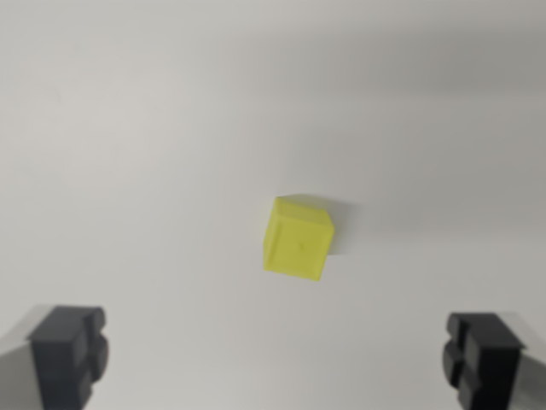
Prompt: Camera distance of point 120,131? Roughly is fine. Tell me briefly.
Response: Looks like 406 mm.

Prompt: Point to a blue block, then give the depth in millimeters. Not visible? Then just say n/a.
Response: n/a

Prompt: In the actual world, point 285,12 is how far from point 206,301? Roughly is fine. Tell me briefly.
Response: Straight line: 294 mm.

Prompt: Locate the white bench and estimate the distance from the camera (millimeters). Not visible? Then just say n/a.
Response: 154,155, 412 mm

